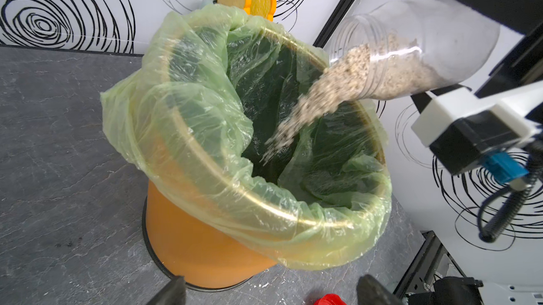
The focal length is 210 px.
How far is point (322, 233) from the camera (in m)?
0.12
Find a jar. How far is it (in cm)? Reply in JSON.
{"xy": [429, 39], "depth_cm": 16.0}
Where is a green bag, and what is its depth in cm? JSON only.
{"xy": [195, 114], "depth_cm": 12.0}
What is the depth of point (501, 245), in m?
0.57
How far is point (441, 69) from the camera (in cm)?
16.9
